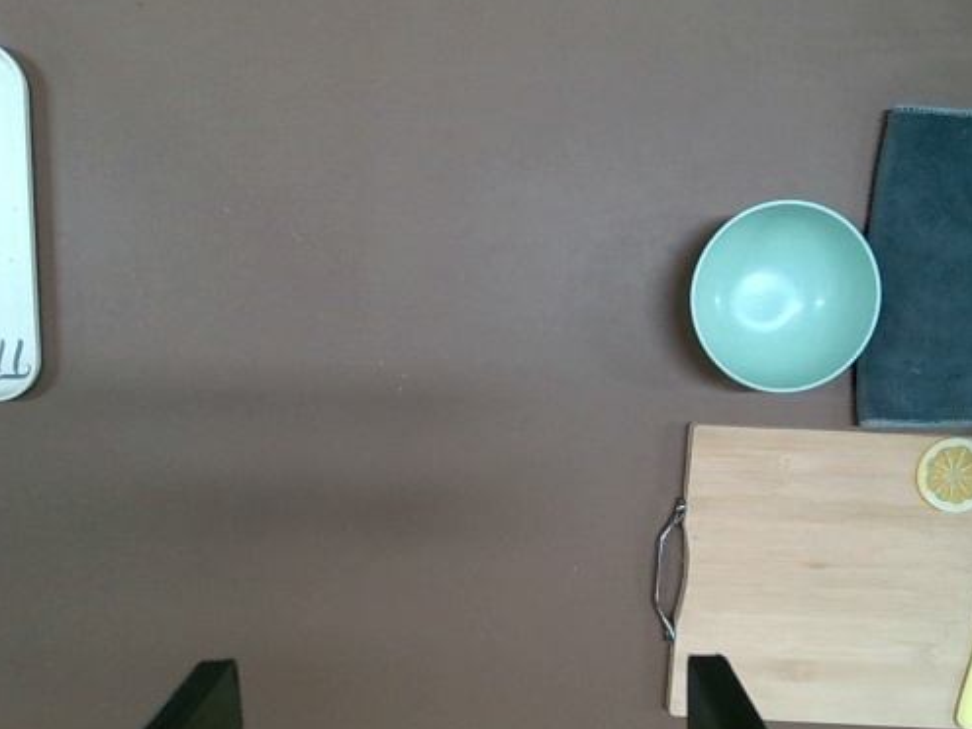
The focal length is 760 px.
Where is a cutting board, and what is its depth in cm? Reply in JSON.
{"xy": [827, 581], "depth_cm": 58.9}
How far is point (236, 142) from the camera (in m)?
0.562
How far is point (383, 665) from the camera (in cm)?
60.8
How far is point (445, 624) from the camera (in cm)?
60.4
